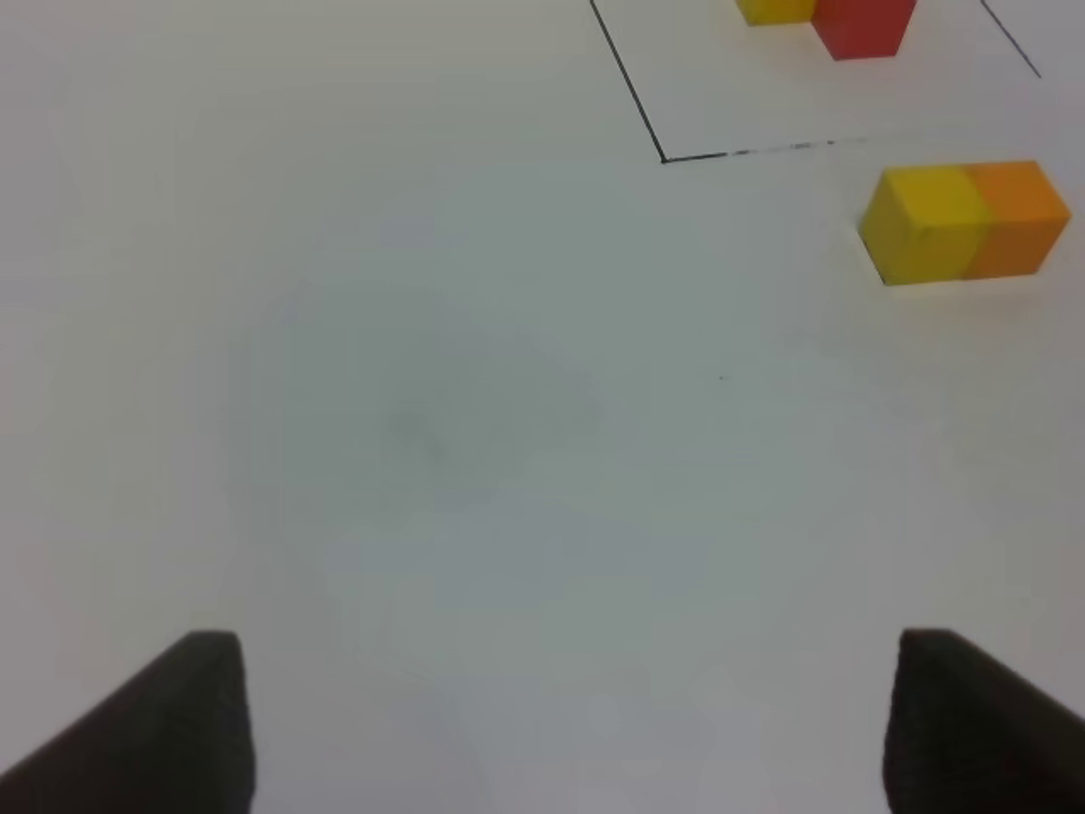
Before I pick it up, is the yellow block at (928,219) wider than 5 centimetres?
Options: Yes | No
Yes
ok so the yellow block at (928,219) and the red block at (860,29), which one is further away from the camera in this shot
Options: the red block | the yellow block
the red block
